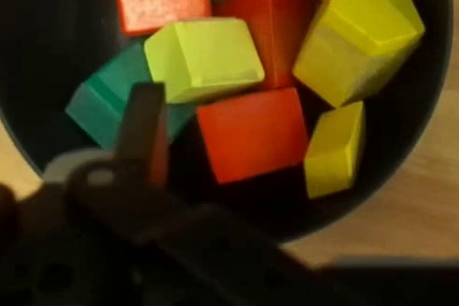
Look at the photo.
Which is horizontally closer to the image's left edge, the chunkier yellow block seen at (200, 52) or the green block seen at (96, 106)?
the green block
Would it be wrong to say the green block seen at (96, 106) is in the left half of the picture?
no
